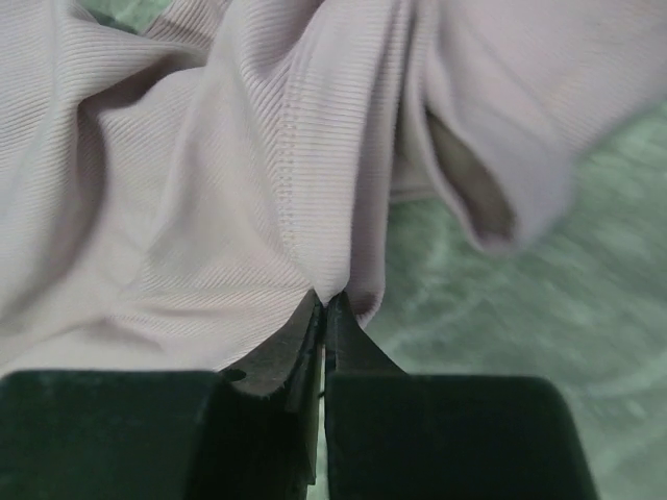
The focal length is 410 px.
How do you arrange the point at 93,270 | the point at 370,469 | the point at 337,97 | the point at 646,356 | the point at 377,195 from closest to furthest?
1. the point at 370,469
2. the point at 337,97
3. the point at 377,195
4. the point at 646,356
5. the point at 93,270

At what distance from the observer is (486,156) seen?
14.3cm

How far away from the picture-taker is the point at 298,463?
0.07m

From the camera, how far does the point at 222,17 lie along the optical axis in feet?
0.52

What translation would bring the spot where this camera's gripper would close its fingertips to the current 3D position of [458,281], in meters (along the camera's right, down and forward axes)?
(0.055, -0.004, 0.025)

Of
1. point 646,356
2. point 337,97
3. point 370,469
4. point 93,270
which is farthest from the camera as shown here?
point 93,270

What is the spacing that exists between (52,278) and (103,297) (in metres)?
0.03

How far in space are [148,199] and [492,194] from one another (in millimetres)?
141

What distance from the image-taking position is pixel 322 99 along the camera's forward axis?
12.8 centimetres

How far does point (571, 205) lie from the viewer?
16.2cm

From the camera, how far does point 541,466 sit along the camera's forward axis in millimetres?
29

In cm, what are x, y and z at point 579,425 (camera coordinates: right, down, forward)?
(10.7, 8.0, 18.2)

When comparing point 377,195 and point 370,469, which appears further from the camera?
point 377,195

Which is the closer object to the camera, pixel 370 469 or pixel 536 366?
pixel 370 469

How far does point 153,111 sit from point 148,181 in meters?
0.03

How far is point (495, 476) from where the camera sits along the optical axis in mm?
29

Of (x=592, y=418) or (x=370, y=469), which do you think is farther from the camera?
(x=592, y=418)

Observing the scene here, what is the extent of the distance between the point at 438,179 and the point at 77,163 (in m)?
0.15

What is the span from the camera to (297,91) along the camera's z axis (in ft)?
0.42

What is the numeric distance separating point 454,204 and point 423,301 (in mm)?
46

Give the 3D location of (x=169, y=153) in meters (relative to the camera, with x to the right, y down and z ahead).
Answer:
(-0.071, -0.039, 0.167)

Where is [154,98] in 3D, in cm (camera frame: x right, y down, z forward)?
(-7.5, -6.0, 16.3)

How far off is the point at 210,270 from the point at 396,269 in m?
0.08

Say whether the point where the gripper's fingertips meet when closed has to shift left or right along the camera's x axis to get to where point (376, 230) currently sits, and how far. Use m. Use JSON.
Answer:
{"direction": "right", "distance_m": 0.018}

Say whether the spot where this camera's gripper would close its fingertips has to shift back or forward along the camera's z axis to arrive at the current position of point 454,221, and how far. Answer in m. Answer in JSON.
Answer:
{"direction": "forward", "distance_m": 0.019}

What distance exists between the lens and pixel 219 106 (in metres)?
0.15

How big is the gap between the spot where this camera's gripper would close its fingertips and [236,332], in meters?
0.05
